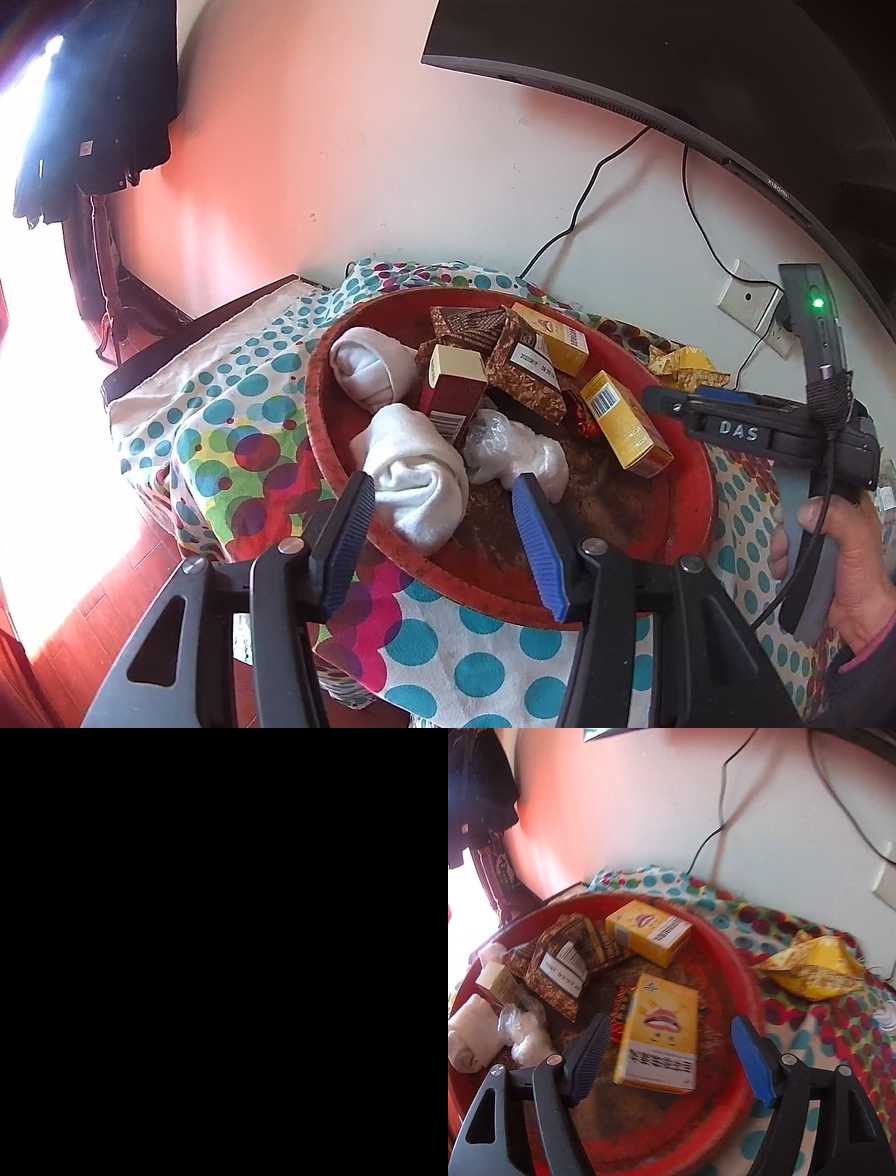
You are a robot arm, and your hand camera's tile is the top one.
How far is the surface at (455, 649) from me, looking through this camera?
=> 12.7 cm.
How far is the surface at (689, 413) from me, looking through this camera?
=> 14.6 cm.
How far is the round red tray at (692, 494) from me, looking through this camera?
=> 21.5 cm.
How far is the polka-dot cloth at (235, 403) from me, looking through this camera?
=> 20.7 cm.
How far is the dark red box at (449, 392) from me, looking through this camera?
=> 19.1 cm.
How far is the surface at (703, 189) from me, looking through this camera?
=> 31.5 cm.
